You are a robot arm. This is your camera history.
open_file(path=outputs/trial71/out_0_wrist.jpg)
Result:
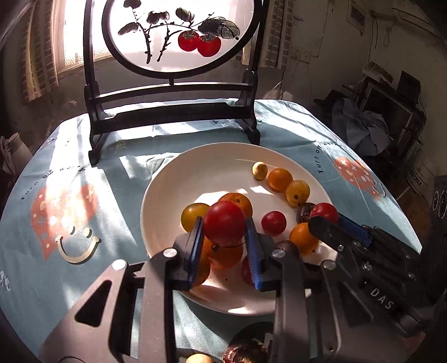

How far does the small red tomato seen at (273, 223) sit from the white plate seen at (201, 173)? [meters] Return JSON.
{"value_m": 0.131}
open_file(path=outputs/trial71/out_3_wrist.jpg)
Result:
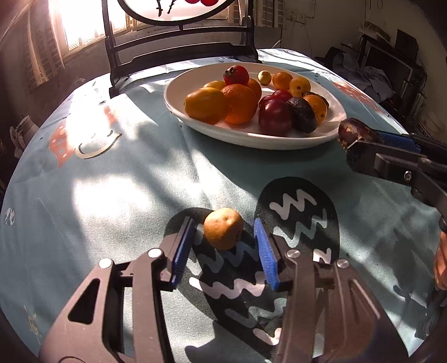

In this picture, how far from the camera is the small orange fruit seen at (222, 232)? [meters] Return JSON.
{"value_m": 0.103}
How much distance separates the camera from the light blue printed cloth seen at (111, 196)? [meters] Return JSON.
{"value_m": 0.137}
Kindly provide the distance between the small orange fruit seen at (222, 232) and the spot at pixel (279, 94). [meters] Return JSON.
{"value_m": 0.189}
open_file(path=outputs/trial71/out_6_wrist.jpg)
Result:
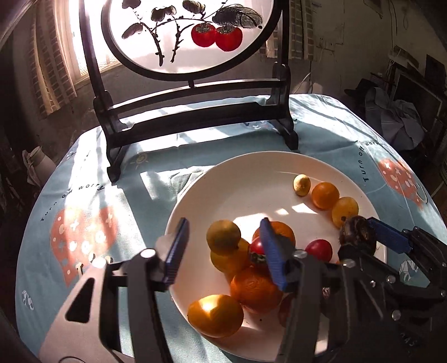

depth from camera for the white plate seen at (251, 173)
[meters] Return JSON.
{"value_m": 0.234}
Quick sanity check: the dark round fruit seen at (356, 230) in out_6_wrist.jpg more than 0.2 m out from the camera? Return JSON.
{"value": false}
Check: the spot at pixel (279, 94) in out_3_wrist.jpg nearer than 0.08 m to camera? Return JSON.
{"value": false}
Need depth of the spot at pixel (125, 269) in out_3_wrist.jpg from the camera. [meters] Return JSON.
{"value_m": 0.067}
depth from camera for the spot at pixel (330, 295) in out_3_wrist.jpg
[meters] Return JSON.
{"value_m": 0.051}
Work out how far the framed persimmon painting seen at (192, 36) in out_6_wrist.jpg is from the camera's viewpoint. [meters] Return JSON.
{"value_m": 0.199}
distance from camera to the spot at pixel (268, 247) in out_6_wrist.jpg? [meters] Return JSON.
{"value_m": 0.096}
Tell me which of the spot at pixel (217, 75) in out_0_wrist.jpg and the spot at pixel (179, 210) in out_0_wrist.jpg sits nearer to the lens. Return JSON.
{"value": "spot at pixel (179, 210) in out_0_wrist.jpg"}
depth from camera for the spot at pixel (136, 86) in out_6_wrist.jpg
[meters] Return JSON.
{"value_m": 0.722}
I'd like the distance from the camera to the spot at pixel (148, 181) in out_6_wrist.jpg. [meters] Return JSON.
{"value_m": 0.247}
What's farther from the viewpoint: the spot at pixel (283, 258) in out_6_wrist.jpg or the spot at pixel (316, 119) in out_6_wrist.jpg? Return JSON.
{"value": "spot at pixel (316, 119) in out_6_wrist.jpg"}
